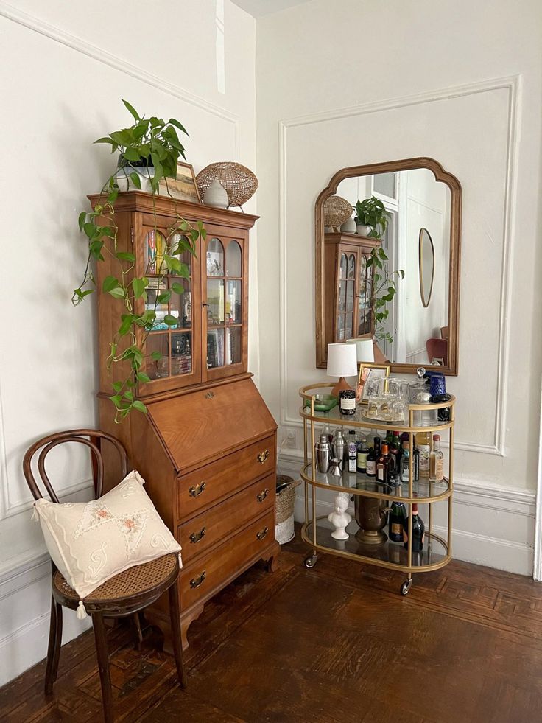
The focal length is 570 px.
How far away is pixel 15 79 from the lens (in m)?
2.10

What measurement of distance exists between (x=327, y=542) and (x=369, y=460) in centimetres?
54

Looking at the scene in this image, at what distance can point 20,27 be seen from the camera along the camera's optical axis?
210 centimetres

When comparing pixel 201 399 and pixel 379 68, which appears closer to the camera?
pixel 201 399

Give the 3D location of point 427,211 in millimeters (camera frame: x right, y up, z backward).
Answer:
(821, 788, -2990)

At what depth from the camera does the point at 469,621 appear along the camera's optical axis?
2.54 m

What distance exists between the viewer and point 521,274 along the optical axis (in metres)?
2.81

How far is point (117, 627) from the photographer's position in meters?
2.52

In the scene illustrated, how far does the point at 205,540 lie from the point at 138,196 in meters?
1.46

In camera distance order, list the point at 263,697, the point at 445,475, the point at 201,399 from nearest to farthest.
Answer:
the point at 263,697, the point at 201,399, the point at 445,475

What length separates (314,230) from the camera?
3.39m

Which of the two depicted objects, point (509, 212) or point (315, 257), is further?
point (315, 257)

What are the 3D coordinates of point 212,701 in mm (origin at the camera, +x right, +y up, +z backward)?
(-214, -1242, -2080)

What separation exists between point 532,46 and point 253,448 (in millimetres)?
2309

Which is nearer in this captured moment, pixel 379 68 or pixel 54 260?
pixel 54 260

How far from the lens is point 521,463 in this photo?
2.91m

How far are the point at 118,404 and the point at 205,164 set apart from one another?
1.57 meters

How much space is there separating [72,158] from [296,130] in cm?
153

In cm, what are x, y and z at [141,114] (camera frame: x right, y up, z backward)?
(-61, 116, -268)

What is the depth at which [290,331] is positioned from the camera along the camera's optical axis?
3547 millimetres

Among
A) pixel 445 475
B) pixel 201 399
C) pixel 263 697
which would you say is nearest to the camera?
pixel 263 697

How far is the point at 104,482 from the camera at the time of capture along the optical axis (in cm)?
248

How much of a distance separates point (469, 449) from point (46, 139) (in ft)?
8.12
